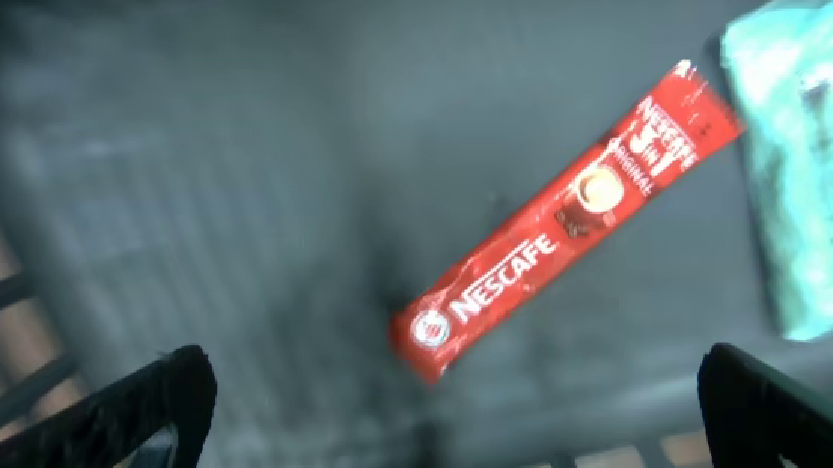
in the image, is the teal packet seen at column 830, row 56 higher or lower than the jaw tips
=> higher
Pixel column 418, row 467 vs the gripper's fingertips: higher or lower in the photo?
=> lower
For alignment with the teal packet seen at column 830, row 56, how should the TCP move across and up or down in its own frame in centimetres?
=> right 13.0 and up 4.2
